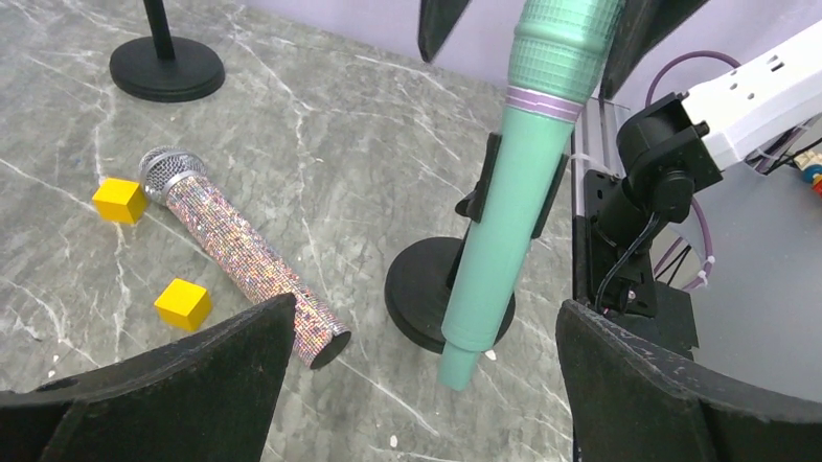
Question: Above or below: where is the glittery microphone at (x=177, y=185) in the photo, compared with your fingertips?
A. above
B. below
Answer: A

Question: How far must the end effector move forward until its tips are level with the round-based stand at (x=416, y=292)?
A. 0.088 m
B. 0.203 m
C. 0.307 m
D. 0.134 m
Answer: D

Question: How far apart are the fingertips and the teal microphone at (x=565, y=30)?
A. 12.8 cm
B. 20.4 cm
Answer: A

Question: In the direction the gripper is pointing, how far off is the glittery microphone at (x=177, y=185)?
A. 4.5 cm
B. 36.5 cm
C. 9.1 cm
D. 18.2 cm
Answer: D

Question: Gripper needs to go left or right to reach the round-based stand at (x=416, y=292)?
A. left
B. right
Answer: A

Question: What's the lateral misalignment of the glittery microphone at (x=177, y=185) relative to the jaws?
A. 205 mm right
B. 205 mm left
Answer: B

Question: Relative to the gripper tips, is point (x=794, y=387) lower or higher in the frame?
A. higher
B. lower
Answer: B

